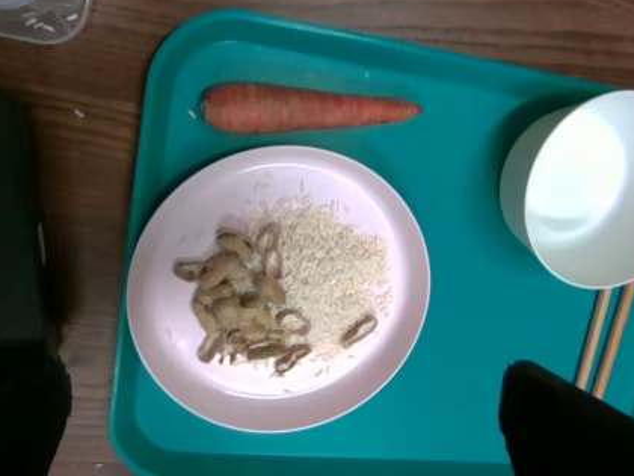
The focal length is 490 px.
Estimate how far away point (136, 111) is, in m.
0.28
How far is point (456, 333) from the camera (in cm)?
34.8
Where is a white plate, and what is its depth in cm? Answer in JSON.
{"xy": [249, 401], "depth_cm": 32.4}
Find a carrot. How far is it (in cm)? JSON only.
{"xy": [252, 108], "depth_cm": 26.5}
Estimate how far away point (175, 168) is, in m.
0.29
